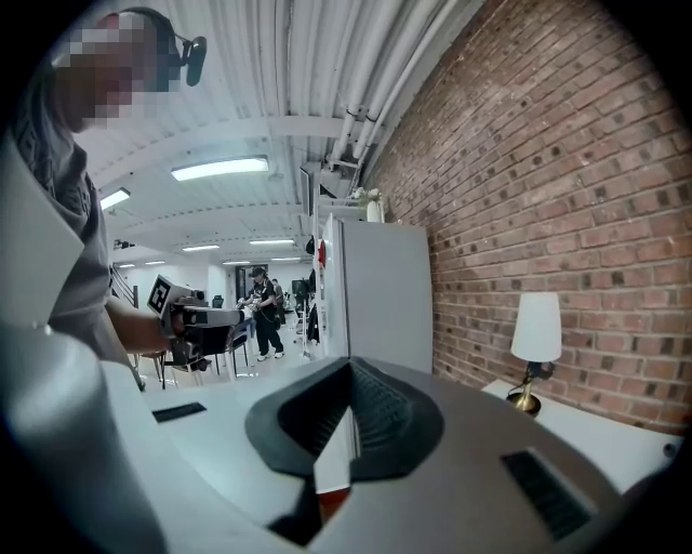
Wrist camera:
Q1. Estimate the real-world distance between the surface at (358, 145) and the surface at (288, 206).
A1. The distance is about 2.14 m.

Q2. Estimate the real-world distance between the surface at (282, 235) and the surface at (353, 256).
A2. The distance is about 3.54 m.

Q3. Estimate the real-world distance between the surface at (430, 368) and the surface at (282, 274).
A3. The distance is about 4.10 m.

